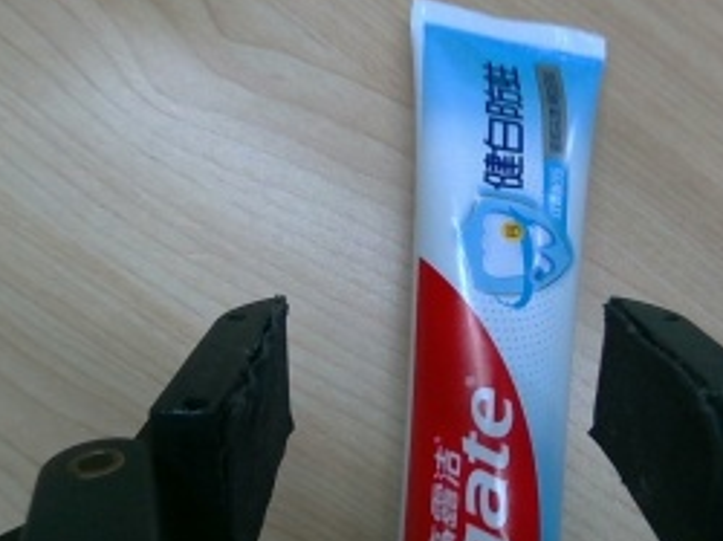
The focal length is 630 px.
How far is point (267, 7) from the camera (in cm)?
18.3
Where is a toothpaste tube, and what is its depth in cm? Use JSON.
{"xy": [507, 73], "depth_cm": 17.4}
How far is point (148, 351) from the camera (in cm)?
16.6
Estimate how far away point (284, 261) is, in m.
0.173
